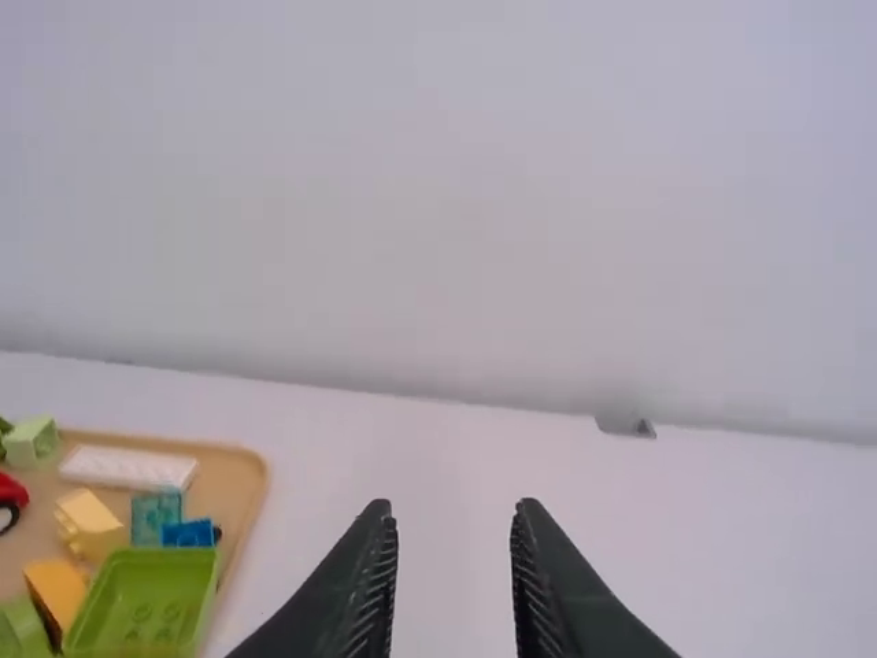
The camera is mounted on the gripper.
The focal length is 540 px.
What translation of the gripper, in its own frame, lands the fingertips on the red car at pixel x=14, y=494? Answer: You'd move 307 mm left, 193 mm down and 215 mm forward.
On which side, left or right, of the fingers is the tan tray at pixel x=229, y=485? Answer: Should be left.
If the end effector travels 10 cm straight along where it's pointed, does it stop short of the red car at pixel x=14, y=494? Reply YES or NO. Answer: YES.
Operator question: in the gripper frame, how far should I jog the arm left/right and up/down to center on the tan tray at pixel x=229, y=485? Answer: It's 183 mm left and 233 mm down.
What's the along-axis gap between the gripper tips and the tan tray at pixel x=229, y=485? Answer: About 270 mm along the axis.
